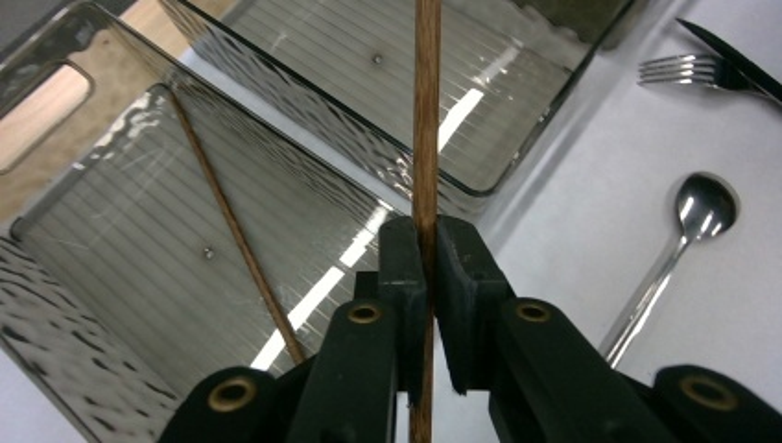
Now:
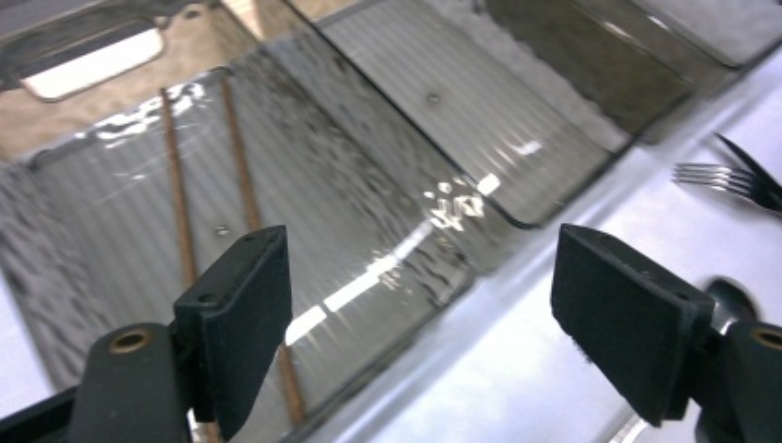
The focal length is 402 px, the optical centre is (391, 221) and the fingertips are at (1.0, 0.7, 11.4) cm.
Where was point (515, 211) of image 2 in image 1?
[473, 171]
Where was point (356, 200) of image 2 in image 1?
[323, 192]
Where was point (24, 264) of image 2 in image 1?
[37, 346]
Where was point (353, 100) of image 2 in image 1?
[292, 93]
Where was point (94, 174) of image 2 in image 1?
[71, 228]
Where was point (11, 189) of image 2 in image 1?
[2, 273]
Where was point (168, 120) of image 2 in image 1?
[122, 156]
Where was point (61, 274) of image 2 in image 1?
[75, 337]
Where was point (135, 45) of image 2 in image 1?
[63, 91]
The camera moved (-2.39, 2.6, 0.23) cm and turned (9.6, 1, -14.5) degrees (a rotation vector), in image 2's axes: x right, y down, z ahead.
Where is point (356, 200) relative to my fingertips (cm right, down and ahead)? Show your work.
In image 1: (323, 192)
Lens distortion: small
Corrected for the turn = (323, 192) rotated by (-9.6, -1, 14.5) degrees = (317, 242)
Parallax in y = 242 - 200 = 42 px
Pixels from centre = 242 - 221 = 21 px
Depth = (focal length * move down - pixels from centre * move ahead) / parallax = (402 * 2.6 - 21 * 0.23) / 42 = (1045.2 - 4.83) / 42 = 1040.37 / 42 = 24.8 cm
Right of the camera = (x - centre x) * depth / focal length = (356 - 391) * 24.8 / 402 = -2.2 cm
Down from the camera = (y - centre y) * depth / focal length = (200 - 221) * 24.8 / 402 = -1.3 cm
Offset = (right, down, depth) - fingertips = (-2.2, -1.3, 24.8) - (1.0, 0.7, 11.4) = (-3.2, -2.0, 13.4) cm
If I closed now, would that point be between the fingertips? no
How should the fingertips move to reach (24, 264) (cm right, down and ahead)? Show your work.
In image 1: (37, 346)
Lens distortion: small
Corrected for the turn = (37, 346) rotated by (-9.6, -1, 14.5) degrees = (-24, 323)
Parallax in y = 323 - 264 = 59 px
Pixels from centre = 323 - 221 = 102 px
Depth = (focal length * move down - pixels from centre * move ahead) / parallax = (402 * 2.6 - 102 * 0.23) / 59 = (1045.2 - 23.46) / 59 = 1021.74 / 59 = 17.3 cm
Right of the camera = (x - centre x) * depth / focal length = (24 - 391) * 17.3 / 402 = -15.8 cm
Down from the camera = (y - centre y) * depth / focal length = (264 - 221) * 17.3 / 402 = 1.9 cm
Offset = (right, down, depth) - fingertips = (-15.8, 1.9, 17.3) - (1.0, 0.7, 11.4) = (-16.8, 1.2, 5.9) cm
If I closed now, would that point be between the fingertips? no
